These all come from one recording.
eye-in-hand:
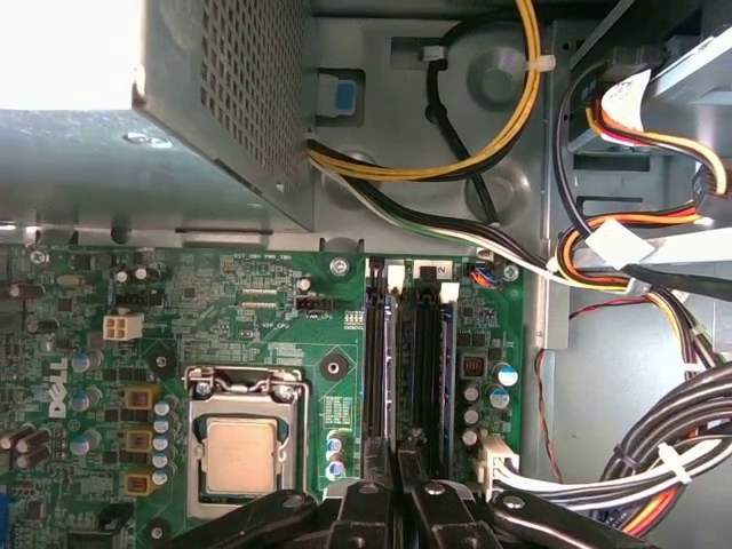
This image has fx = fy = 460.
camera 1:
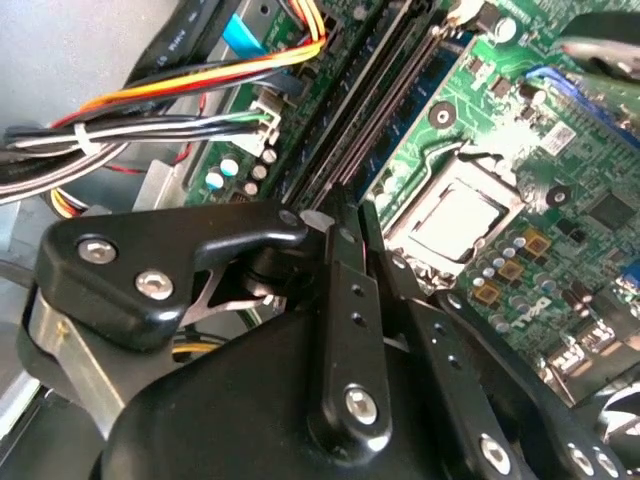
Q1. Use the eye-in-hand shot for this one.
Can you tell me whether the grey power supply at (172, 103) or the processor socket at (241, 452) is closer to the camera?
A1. the grey power supply

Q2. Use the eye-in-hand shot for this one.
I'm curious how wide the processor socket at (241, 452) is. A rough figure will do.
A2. 31 millimeters

